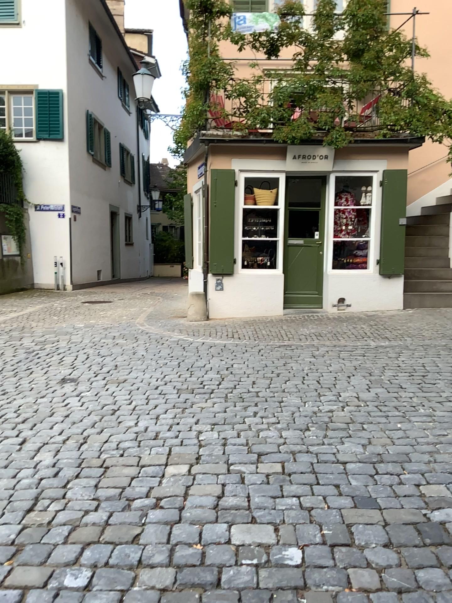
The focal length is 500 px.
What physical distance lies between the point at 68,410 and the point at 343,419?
215cm

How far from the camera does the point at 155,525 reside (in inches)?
93.8

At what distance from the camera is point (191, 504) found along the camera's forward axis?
8.36ft

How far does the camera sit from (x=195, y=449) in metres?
3.19

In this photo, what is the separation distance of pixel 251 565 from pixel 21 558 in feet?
3.27

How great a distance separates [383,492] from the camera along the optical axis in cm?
263

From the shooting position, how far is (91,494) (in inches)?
105

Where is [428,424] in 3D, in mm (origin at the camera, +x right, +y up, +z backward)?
(1422, -877, -3529)

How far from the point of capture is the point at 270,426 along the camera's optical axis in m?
3.56

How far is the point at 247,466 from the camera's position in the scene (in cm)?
294

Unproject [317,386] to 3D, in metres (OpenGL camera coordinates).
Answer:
(0.81, -0.78, -4.48)

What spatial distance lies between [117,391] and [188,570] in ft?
8.36

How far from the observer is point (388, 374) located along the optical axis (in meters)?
4.78

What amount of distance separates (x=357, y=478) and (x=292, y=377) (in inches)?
79.6

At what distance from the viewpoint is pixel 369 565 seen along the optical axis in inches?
81.2

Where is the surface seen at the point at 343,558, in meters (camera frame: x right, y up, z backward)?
(0.49, -1.09, -2.11)
